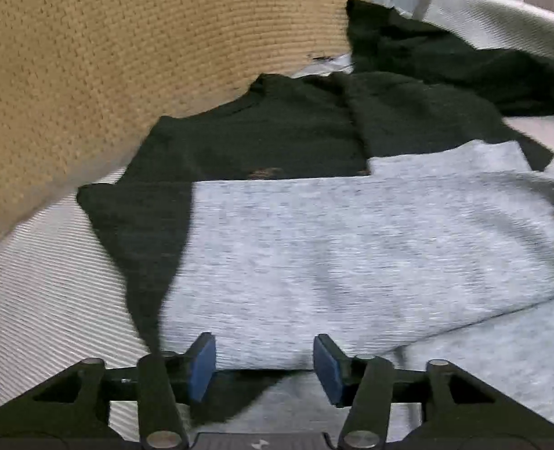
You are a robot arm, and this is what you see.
How far is the spot at [305, 116] from where the picture was taken? Round it. Answer: 48 centimeters
What's the range from the camera to the spot at [451, 136]? Round it. Answer: 37 centimeters
Depth reading at the spot at [89, 351]? Round it. Answer: 26 centimeters
am i right that the spot at [495, 311] is further from camera than the spot at [93, 173]
(Y/N) Answer: N
Kindly provide the distance between the spot at [93, 173] and the spot at [495, 311]. Round it. Answer: 52 centimeters
Can you tell how far the spot at [237, 50] is from the camera? Round it. Answer: 51 centimeters
